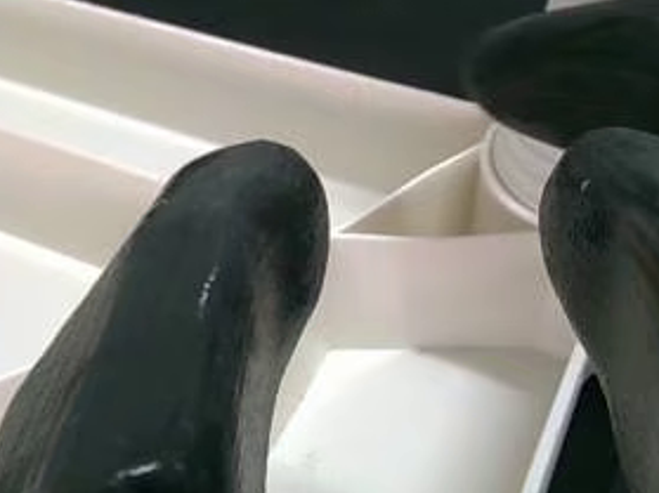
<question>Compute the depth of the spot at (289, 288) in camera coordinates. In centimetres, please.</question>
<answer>It's 9.0 cm away.</answer>
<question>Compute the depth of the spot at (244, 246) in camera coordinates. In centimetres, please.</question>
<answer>It's 7.7 cm away.</answer>
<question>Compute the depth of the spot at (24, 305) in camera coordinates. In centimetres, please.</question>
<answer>It's 20.2 cm away.</answer>
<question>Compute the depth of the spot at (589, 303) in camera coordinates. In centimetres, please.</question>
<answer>It's 9.0 cm away.</answer>
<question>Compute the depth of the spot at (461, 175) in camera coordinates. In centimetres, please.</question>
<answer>It's 19.0 cm away.</answer>
